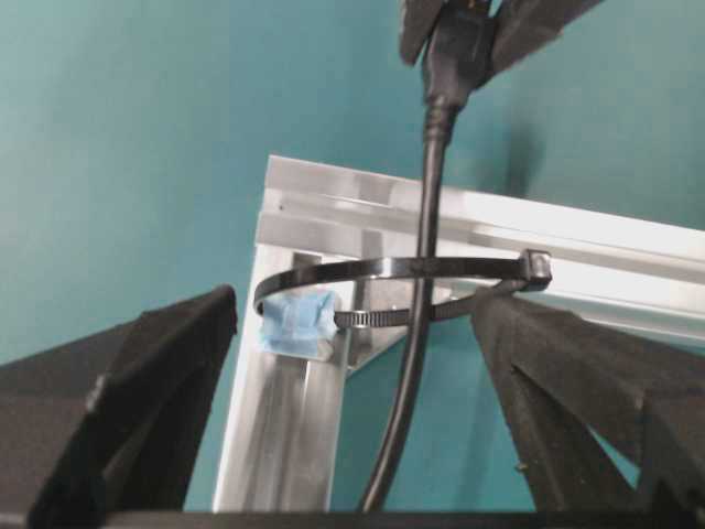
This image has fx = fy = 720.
Of the spot at <561, 407> and the spot at <38, 230>, which sits deeper in the scene? The spot at <38, 230>.
How do the spot at <295, 256> and the spot at <158, 362> compare, which is closer to the camera? The spot at <158, 362>.
Compute the depth of the spot at <483, 492> in camera coordinates. 8.4 in.
